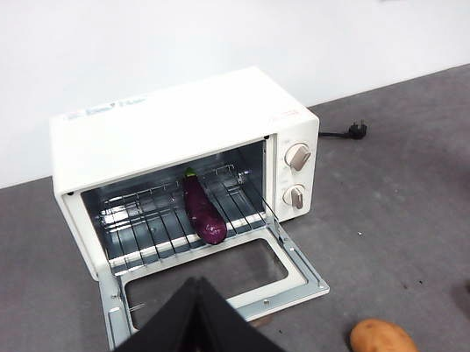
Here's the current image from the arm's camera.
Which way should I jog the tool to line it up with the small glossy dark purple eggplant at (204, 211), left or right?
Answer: Right
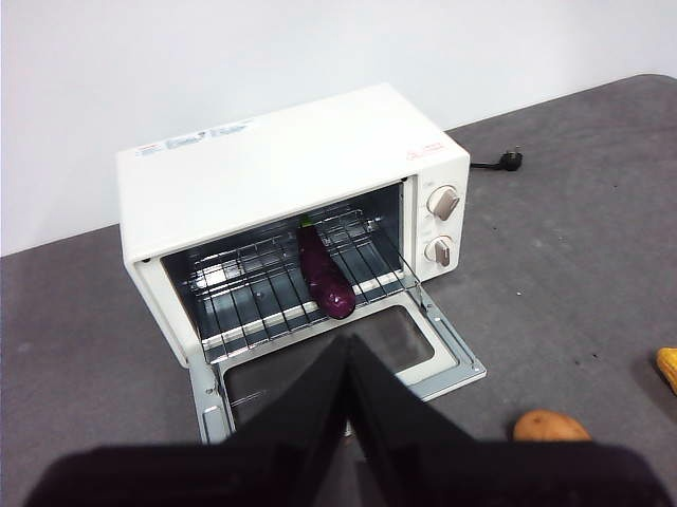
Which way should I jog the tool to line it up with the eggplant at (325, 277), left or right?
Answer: Left
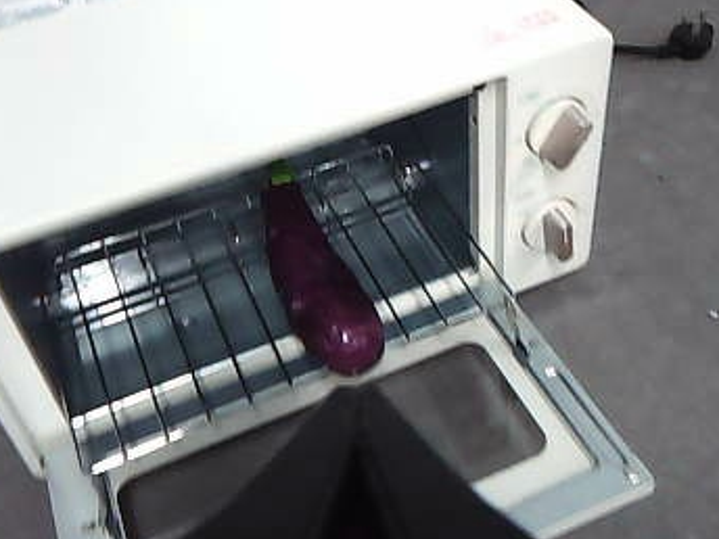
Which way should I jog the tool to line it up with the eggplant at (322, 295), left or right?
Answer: Left
